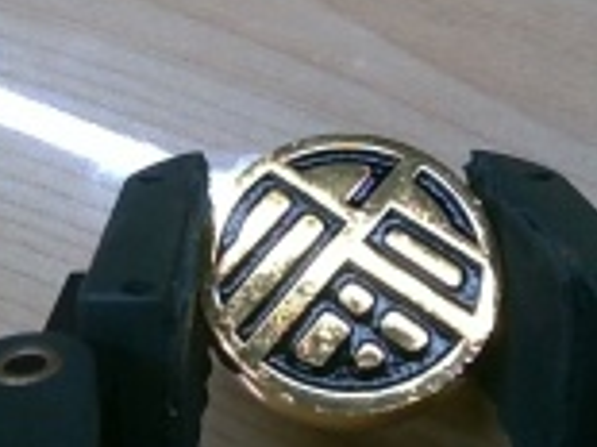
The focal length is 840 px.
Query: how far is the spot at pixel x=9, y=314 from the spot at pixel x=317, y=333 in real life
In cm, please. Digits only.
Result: 6.3
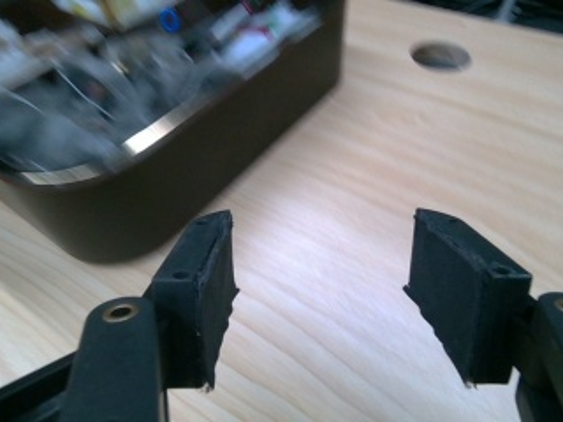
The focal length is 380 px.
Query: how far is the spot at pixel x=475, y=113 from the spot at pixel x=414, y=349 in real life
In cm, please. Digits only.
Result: 18.7
